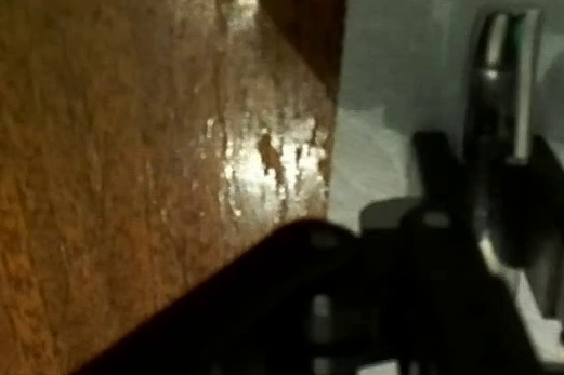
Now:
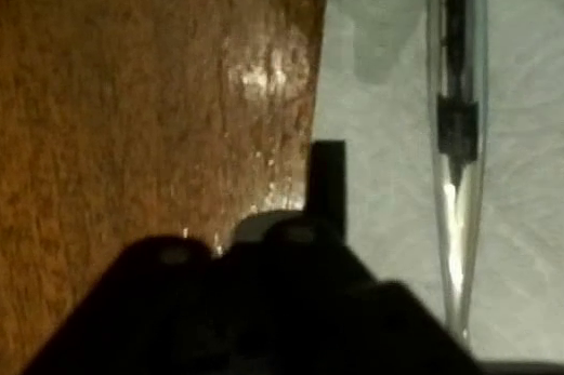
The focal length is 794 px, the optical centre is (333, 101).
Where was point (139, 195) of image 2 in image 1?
[124, 224]
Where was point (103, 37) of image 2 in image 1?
[68, 41]
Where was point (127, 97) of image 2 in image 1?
[103, 112]
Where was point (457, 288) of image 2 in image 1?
hidden
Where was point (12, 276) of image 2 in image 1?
out of view
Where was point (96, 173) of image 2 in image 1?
[71, 201]
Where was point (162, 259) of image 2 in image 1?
on the gripper
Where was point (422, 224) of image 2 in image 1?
hidden
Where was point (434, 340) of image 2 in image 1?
on the gripper
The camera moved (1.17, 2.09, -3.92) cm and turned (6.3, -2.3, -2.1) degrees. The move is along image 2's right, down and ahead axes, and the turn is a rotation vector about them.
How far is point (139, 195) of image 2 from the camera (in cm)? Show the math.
In image 1: (124, 224)
Lens distortion: small
Without the rotation = (124, 224) rotated by (-6.3, 2.3, 2.1) degrees = (147, 306)
Disparity in y = 306 - 195 = 111 px
Pixels from centre = 306 - 101 = 205 px
Depth = (focal length × move down - pixels from centre × move ahead) / disparity = (794 × 2.09 - 205 × (-3.92)) / 111 = (1659.46 - (-803.6)) / 111 = 2463.06 / 111 = 22.2 cm
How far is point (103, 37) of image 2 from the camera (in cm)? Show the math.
In image 1: (68, 41)
Lens distortion: small
Without the rotation = (68, 41) rotated by (-6.3, 2.3, 2.1) degrees = (104, 120)
Disparity in y = 120 - 37 = 83 px
Pixels from centre = 120 - 101 = 19 px
Depth = (focal length × move down - pixels from centre × move ahead) / disparity = (794 × 2.09 - 19 × (-3.92)) / 83 = (1659.46 - (-74.48)) / 83 = 1733.94 / 83 = 20.9 cm
